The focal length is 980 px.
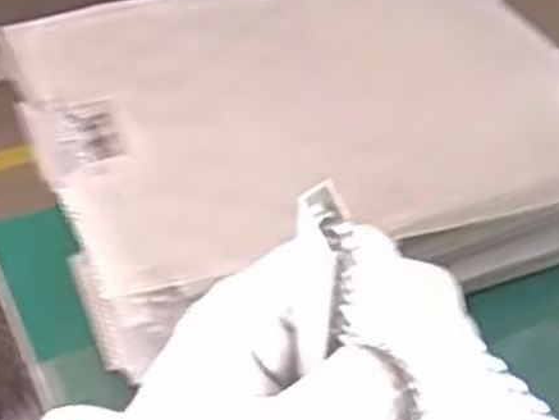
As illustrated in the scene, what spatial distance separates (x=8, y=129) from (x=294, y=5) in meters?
1.14

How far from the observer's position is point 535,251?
641mm

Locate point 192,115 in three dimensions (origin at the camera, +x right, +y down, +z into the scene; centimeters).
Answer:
(-5.5, -6.0, 63.4)

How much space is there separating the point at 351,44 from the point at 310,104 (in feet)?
0.22

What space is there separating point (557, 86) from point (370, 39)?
131 millimetres

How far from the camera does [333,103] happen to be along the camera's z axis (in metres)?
0.64

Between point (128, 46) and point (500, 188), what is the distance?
0.28 m

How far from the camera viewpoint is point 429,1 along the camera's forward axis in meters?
0.71

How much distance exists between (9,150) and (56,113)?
3.659 ft

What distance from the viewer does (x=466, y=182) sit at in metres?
0.61

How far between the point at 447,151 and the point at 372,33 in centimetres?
11.5

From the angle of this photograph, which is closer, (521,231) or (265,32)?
(521,231)

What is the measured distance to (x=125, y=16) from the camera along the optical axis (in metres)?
0.72

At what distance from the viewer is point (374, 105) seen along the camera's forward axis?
2.119 feet

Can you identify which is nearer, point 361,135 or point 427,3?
point 361,135

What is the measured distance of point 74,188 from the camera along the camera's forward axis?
595 mm

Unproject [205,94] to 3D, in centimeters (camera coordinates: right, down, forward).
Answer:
(-4.7, -7.4, 64.0)

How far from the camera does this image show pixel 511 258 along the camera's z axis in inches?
25.26

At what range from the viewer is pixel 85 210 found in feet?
1.99

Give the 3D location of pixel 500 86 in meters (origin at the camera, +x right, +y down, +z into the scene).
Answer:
(0.147, -0.082, 0.648)
